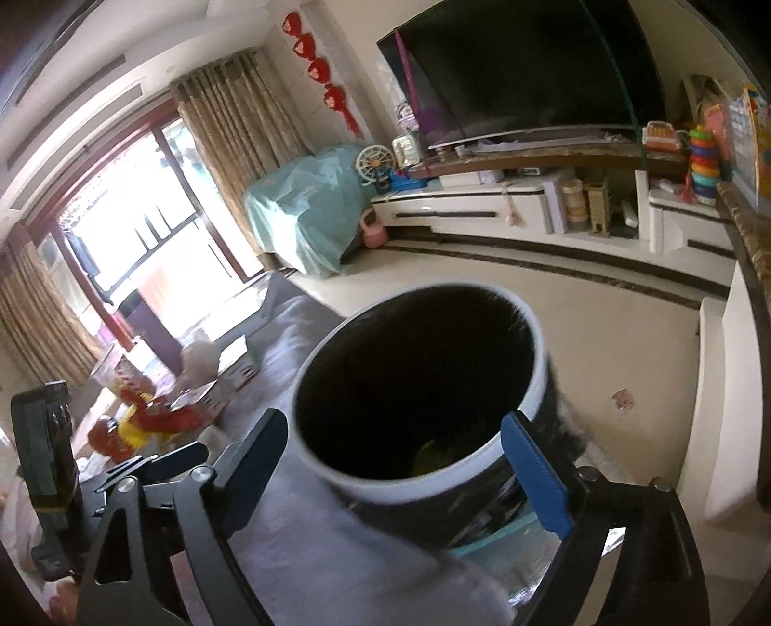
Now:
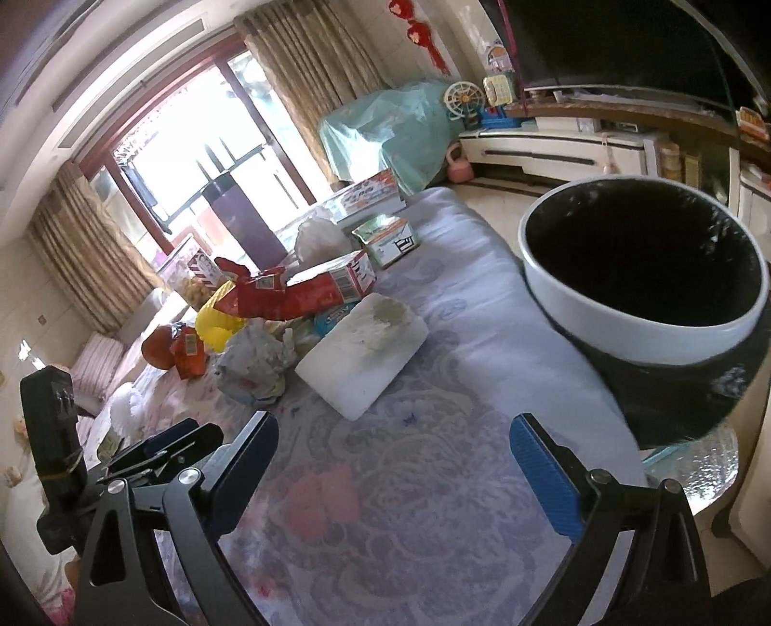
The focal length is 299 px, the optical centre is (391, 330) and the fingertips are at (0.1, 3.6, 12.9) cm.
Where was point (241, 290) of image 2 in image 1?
[141, 414]
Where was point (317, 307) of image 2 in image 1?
[190, 425]
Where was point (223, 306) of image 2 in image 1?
[133, 421]
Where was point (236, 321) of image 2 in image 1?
[142, 434]
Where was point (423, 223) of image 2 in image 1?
[270, 344]
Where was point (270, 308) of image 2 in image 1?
[161, 427]
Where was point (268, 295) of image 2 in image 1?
[157, 418]
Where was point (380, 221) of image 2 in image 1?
[239, 344]
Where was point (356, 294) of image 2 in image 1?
[209, 419]
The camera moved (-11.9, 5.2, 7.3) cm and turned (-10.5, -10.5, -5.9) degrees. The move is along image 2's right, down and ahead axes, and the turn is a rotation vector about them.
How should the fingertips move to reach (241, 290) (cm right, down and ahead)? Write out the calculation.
Match in image 1: (141, 414)
Lens distortion: too large to triangulate
Depth ≈ 22.5 cm
Right of the camera ≈ -12.6 cm
Down from the camera ≈ -3.4 cm
Offset = (right, down, depth) - fingertips = (-12.6, -3.4, 22.5) - (0.1, 3.6, 12.9) = (-12.7, -7.0, 9.6) cm
Between the fingers? no
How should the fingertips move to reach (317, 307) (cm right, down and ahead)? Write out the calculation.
Match in image 1: (190, 425)
Lens distortion: too large to triangulate
Depth ≈ 24.2 cm
Right of the camera ≈ -6.2 cm
Down from the camera ≈ -1.9 cm
Offset = (right, down, depth) - fingertips = (-6.2, -1.9, 24.2) - (0.1, 3.6, 12.9) = (-6.3, -5.5, 11.3) cm
Between the fingers? no
